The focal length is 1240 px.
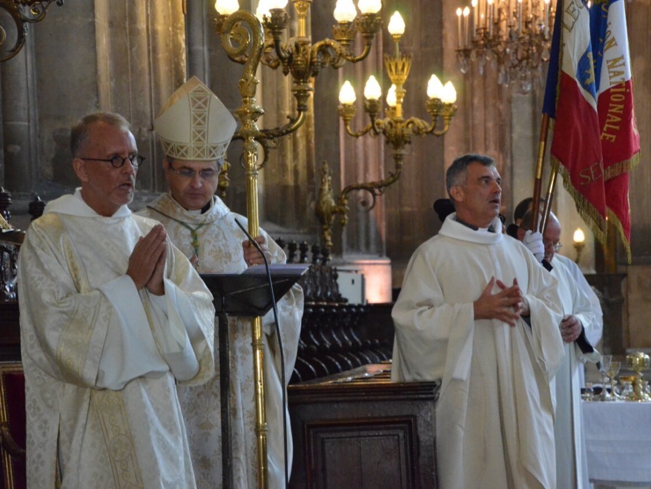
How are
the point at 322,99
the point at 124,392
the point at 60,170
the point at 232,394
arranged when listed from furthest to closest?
the point at 322,99 > the point at 60,170 > the point at 232,394 > the point at 124,392

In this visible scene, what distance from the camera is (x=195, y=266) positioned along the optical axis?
472cm

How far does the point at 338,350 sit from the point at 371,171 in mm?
5138

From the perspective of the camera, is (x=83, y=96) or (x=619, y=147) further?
(x=83, y=96)

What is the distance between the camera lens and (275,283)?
4.03 metres

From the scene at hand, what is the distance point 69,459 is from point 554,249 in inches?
148

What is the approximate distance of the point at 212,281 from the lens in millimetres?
4066

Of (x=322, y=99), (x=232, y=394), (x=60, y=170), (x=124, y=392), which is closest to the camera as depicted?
(x=124, y=392)

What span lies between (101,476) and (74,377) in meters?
0.32

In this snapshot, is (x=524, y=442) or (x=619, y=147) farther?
(x=619, y=147)

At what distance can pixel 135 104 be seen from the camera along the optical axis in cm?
908

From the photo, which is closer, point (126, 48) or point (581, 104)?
point (581, 104)

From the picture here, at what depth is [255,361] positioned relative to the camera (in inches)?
177

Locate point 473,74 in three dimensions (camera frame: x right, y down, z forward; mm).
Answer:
(1854, -2127, 15473)

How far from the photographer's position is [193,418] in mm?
4747

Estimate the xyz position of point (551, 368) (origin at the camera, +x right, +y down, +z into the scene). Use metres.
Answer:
(0.98, 0.53, 5.37)

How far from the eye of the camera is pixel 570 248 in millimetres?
15011

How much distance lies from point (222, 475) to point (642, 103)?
38.8 ft

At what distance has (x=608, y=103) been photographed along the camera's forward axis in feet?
21.9

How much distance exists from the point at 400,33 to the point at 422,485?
4.90m

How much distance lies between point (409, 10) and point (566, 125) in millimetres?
9272

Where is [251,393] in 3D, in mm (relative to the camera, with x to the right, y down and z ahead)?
(-293, 590, 4883)

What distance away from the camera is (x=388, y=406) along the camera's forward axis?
498 cm
